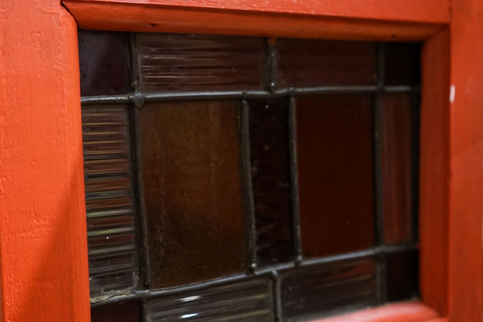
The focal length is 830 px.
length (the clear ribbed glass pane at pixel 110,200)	138 millimetres
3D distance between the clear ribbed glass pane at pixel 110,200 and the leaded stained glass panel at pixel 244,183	109 millimetres
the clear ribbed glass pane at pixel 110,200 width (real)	34 millimetres
